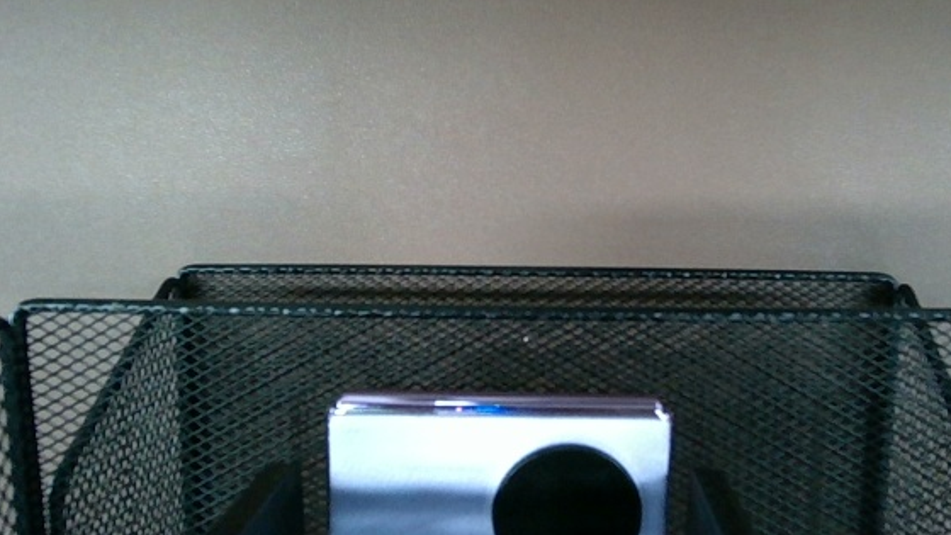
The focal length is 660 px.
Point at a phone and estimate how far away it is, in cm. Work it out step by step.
Location: (423, 517)
Endpoints: (330, 521), (666, 521)
Size in the image = 666 - 330 = 336 px
Real size: about 7.2 cm
Distance = focal length * real size / size in the image = 660 * 7.2 / 336 = 14.1 cm
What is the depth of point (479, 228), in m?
0.22
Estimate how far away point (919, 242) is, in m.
0.22
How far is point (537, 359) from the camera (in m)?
0.22
